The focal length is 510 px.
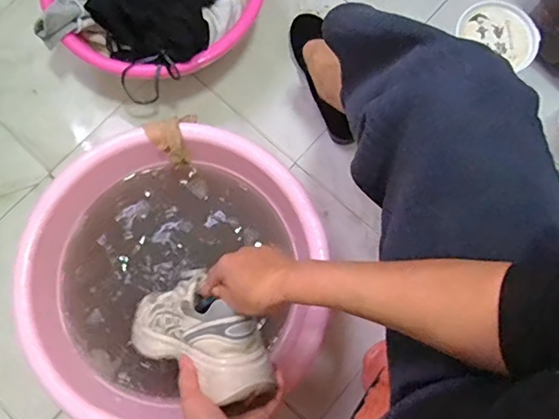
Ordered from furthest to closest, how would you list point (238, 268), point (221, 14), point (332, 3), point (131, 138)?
point (332, 3) > point (221, 14) > point (131, 138) > point (238, 268)

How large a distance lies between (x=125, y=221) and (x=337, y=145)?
0.372 metres

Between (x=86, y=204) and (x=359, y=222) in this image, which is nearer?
(x=86, y=204)

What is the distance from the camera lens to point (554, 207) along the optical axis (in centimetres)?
42.9

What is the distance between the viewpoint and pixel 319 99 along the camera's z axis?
831mm

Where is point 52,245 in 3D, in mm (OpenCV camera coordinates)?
(-326, 52, 718)

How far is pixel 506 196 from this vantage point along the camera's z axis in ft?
1.404

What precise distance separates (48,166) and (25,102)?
0.418 feet

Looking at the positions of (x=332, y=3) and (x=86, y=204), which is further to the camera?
(x=332, y=3)

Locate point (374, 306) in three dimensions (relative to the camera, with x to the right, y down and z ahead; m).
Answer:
(0.081, 0.082, 0.442)

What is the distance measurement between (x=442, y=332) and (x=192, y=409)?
0.260 metres

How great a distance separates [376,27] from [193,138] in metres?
0.315

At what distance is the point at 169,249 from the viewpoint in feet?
2.470

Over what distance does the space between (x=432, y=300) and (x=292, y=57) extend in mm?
602

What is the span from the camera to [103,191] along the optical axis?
0.757 meters

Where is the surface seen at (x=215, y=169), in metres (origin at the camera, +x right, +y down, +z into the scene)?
(-0.099, -0.061, 0.777)

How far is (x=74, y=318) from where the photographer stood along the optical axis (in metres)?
0.714

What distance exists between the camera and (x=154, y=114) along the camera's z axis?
86.7cm

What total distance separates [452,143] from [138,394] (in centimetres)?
54.2

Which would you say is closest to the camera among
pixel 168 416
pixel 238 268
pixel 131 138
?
pixel 238 268

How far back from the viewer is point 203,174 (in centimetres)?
78.4

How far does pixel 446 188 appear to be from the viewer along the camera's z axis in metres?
0.436

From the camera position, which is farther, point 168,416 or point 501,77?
point 168,416
